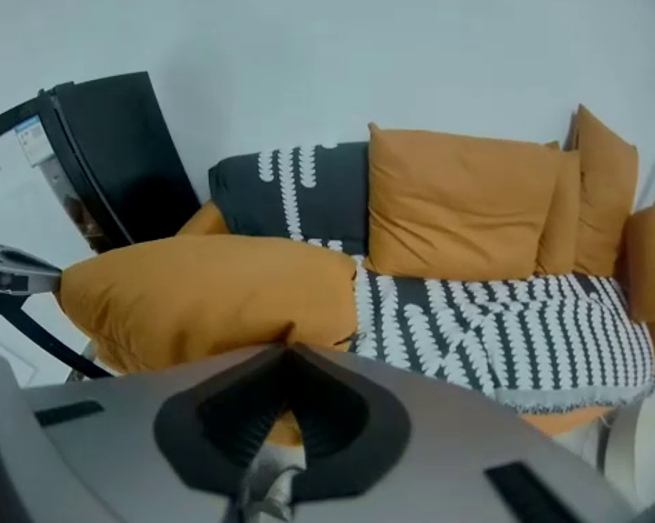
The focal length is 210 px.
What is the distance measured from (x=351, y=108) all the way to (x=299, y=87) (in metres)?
0.159

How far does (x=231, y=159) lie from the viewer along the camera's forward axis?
58.5 cm

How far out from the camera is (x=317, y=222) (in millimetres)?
649

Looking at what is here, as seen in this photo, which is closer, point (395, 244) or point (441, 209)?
point (441, 209)

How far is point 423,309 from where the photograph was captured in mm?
481

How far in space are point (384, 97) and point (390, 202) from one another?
12.06 inches

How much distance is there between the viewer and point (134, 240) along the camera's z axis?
1.520 ft

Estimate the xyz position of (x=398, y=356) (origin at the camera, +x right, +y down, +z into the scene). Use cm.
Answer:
(14.8, 19.4, 41.3)

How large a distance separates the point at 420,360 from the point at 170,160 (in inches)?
37.12

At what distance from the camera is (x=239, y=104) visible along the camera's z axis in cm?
48.9

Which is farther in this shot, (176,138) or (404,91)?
(176,138)

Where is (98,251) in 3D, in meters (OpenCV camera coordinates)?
(-0.863, -0.016, 0.509)

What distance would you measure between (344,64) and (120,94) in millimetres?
648

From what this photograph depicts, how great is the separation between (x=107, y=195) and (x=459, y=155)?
88.2cm

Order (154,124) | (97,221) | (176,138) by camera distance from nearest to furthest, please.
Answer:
(97,221)
(154,124)
(176,138)

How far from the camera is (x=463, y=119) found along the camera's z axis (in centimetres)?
49.5

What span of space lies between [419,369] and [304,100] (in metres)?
0.712

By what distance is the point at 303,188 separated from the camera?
0.591 m

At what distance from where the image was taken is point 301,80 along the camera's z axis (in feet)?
1.473

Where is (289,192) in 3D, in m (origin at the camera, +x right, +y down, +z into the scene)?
(-0.111, -0.210, 0.601)

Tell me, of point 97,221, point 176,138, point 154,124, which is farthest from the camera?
point 176,138

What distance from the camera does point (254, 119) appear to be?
52.4 centimetres

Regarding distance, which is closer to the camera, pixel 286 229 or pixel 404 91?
pixel 404 91
